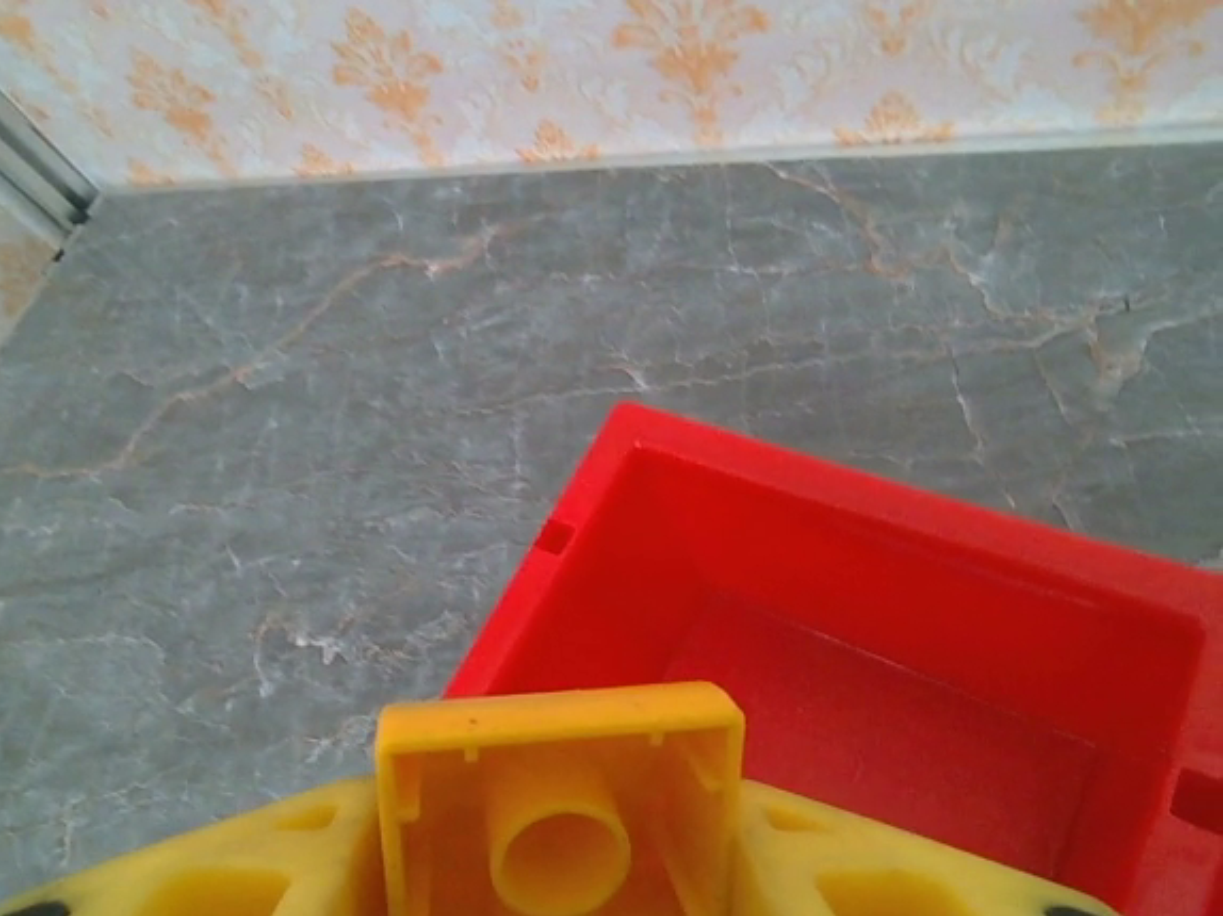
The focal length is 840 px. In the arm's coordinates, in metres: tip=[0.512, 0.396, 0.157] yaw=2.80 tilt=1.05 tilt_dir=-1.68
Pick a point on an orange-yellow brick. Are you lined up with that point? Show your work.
Orange-yellow brick: at (559, 842)
Going straight down, the gripper lands at: (553, 817)
Offset right in the picture ~ 0.006 m
Offset up in the picture ~ -0.005 m
Picture right, in the arm's axes = (cos(yaw), sin(yaw)) = (cos(2.80), sin(2.80)) = (-0.942, 0.335)
Picture up, in the arm's axes = (-sin(yaw), cos(yaw)) = (-0.335, -0.942)
Move = offset right * picture right + offset up * picture up = 0.006 * (-0.942, 0.335) + (-0.005) * (-0.335, -0.942) = (-0.004, 0.007) m
New position = tip + move = (0.512, 0.396) + (-0.004, 0.007) = (0.508, 0.403) m
Length of the move = sqrt((-0.004)**2 + 0.007**2) = 0.008 m
Lined up (within 0.02 m)? 0.008 < 0.02, so yes
